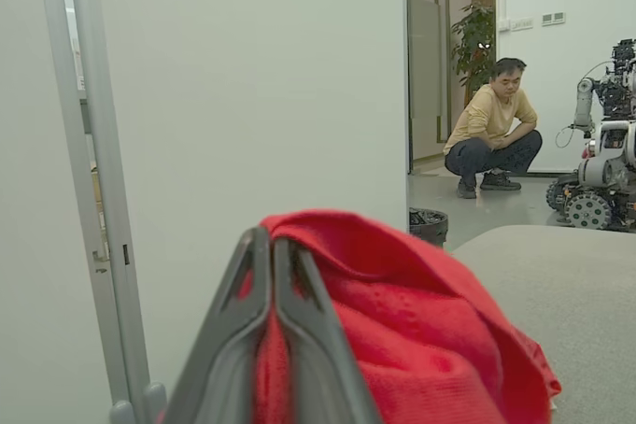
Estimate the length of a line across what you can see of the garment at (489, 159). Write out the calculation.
Physical span ≈ 64.6 cm
Endpoints: (446, 165), (537, 153)
Apparent span = √((537 − 446)² + (165 − 153)²) = 92 px
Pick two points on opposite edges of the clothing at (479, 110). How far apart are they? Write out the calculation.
Physical span ≈ 32.7 cm
Endpoints: (473, 95), (492, 138)
Apparent span = √((492 − 473)² + (138 − 95)²) = 47 px
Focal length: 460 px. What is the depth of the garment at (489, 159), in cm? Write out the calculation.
Depth = focal length × physical span ÷ apparent span = 460 × 64.6 ÷ 92 = 323.0 cm
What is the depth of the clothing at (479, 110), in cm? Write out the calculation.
Depth = focal length × physical span ÷ apparent span = 460 × 32.7 ÷ 47 = 320.0 cm
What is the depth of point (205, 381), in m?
0.067
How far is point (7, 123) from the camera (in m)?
0.623
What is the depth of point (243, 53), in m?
0.916
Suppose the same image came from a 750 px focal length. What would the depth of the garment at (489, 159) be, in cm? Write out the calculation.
Depth = focal length × physical span ÷ apparent span = 750 × 64.6 ÷ 92 = 526.6 cm
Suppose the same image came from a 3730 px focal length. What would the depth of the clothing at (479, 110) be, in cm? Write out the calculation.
Depth = focal length × physical span ÷ apparent span = 3730 × 32.7 ÷ 47 = 2595.1 cm
